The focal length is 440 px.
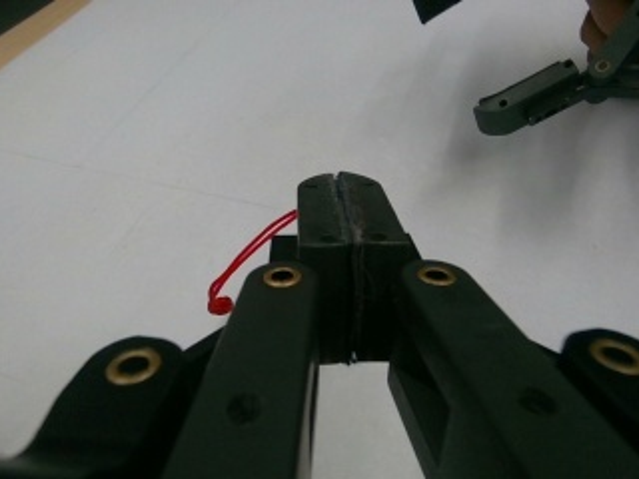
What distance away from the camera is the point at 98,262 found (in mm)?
215

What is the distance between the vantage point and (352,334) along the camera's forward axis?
89mm

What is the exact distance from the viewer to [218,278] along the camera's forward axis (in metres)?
0.201

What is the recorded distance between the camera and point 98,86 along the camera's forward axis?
1.053 ft

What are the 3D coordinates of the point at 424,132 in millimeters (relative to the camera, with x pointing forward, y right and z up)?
(258, 62, 63)

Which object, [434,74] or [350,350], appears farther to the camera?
[434,74]

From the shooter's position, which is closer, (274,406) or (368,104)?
(274,406)

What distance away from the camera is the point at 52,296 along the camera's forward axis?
0.204 m

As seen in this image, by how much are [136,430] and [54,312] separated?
0.180m

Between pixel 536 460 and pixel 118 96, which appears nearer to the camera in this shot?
pixel 536 460

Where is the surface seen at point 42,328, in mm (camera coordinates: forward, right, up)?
(193, -126, -40)

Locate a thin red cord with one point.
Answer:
(240, 262)

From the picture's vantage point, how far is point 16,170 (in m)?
0.266

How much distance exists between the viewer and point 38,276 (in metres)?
0.212

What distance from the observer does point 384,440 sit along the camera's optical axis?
154mm

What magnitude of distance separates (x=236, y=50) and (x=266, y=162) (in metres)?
0.140

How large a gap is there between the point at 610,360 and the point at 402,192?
0.172 m

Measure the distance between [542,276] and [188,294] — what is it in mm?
159
